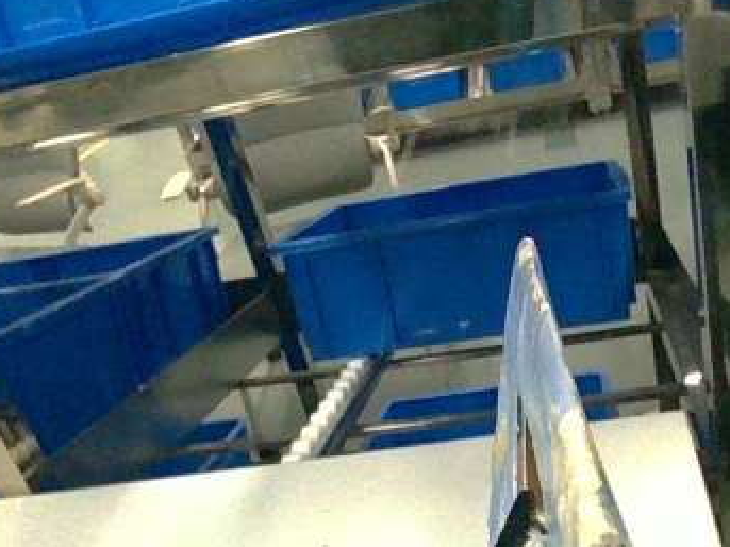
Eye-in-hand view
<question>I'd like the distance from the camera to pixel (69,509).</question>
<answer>It's about 75.4 cm away.</answer>
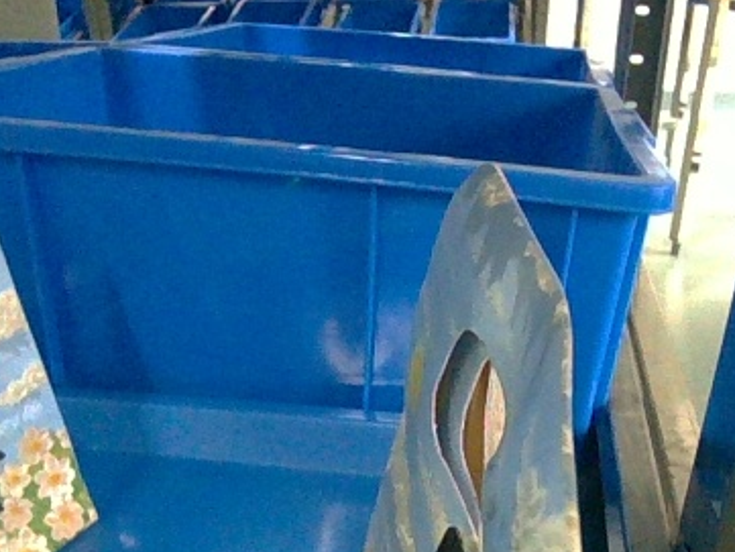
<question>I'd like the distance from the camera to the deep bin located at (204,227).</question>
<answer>It's about 43.4 cm away.</answer>
